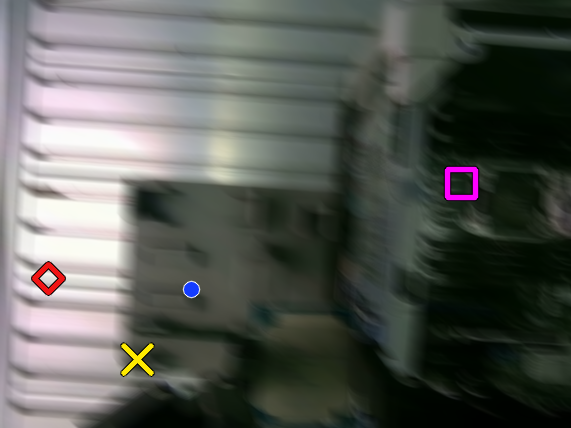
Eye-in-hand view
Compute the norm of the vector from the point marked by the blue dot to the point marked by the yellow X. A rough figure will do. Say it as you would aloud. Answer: Nine centimetres.
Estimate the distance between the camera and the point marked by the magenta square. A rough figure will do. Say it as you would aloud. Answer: Thirty-six centimetres.
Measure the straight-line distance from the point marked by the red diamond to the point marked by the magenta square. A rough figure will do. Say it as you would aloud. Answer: Forty-five centimetres.
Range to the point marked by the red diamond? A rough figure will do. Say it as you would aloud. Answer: Thirty-eight centimetres.
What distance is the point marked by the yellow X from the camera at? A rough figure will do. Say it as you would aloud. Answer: Thirty-five centimetres.
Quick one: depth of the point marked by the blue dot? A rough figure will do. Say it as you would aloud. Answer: Thirty-seven centimetres.
